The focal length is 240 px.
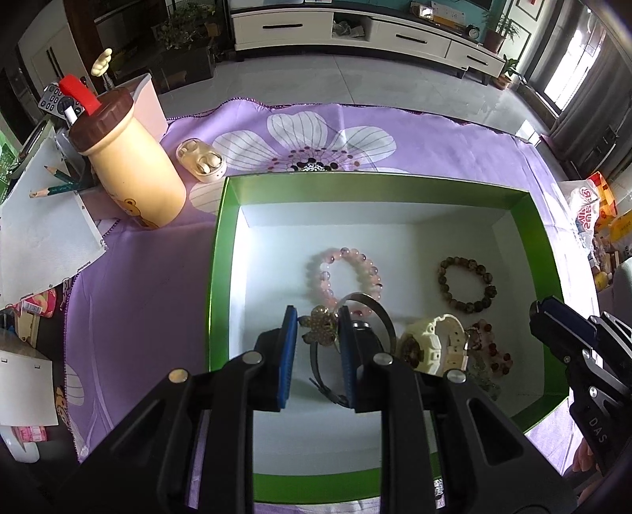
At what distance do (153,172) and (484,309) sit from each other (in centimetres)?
33.5

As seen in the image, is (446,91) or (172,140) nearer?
(172,140)

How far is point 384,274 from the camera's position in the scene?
206 mm

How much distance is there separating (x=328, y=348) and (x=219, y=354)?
88mm

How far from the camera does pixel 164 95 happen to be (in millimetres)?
1058

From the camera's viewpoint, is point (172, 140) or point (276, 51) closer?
point (172, 140)

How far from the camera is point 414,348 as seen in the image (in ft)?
0.506

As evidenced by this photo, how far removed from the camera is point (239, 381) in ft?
0.221

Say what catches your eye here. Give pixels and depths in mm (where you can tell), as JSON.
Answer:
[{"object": "brown bead bracelet", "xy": [466, 285]}, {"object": "green box", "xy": [221, 253], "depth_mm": 141}, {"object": "silver bangle", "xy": [373, 307]}, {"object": "cloth", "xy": [150, 285], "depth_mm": 191}, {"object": "white watch", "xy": [431, 344], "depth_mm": 144}, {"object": "pink bead bracelet", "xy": [344, 277]}]

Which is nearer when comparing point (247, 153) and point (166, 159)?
point (166, 159)

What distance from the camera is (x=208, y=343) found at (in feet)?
0.361

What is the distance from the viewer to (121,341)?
0.166 m

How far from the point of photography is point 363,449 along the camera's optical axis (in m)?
0.146

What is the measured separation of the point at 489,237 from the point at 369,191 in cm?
16.9

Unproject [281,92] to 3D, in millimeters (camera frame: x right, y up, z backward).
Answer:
(-173, 798, -1031)

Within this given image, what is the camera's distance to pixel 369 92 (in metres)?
1.067

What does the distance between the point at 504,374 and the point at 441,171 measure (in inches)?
9.71

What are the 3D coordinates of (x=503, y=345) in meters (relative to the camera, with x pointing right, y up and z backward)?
(0.189, -0.096, -0.177)
